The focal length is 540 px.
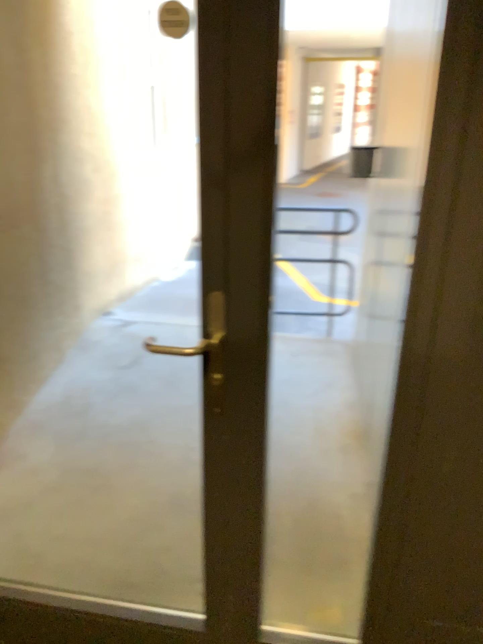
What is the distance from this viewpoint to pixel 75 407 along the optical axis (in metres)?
2.86

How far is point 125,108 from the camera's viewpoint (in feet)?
10.7

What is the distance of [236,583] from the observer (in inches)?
54.0

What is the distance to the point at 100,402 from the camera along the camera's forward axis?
9.53 feet

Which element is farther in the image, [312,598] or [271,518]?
[271,518]

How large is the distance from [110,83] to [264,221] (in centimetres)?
268

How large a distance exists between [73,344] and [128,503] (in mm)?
1620

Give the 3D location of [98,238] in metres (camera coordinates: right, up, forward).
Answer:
(-1.00, 0.53, 3.82)

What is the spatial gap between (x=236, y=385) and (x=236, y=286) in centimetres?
23

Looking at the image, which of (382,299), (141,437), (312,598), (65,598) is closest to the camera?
(65,598)

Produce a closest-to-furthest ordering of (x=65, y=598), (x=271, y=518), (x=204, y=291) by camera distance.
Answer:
(x=204, y=291) → (x=65, y=598) → (x=271, y=518)

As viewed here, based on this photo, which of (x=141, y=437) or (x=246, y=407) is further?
(x=141, y=437)

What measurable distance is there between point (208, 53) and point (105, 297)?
3.13m

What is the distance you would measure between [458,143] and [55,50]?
10.3 ft

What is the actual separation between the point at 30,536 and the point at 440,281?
1774mm

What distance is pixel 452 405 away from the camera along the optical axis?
110cm

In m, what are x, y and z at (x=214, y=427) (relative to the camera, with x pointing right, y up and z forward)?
(-0.06, -0.25, 1.21)

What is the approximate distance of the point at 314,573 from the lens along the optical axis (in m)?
1.86

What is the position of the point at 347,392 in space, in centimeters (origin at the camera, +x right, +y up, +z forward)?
(55, -40, 281)

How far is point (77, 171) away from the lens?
12.0ft

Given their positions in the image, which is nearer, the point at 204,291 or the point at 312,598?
the point at 204,291

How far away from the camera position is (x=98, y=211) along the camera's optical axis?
3.78 meters

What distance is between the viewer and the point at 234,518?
51.1 inches
